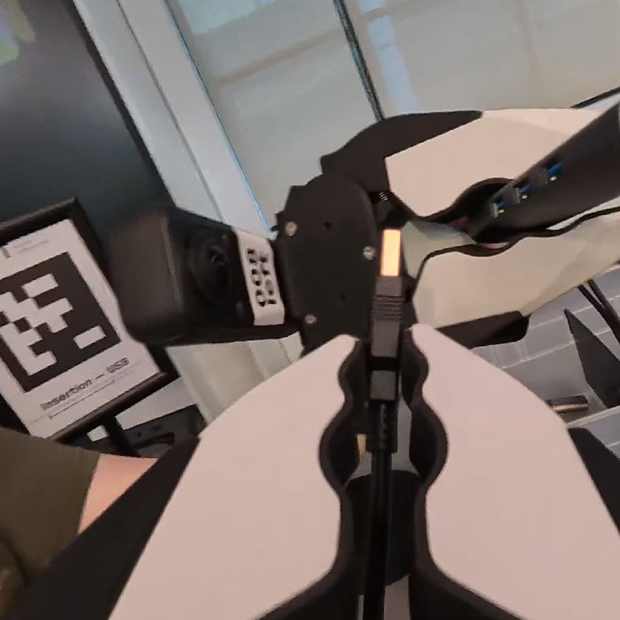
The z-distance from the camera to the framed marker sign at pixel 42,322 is 87.8cm.
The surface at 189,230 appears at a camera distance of 19.9cm.
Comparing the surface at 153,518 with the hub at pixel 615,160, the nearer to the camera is the surface at 153,518.
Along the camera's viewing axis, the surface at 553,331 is 48.2cm out.
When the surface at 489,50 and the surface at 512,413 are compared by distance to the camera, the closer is the surface at 512,413.
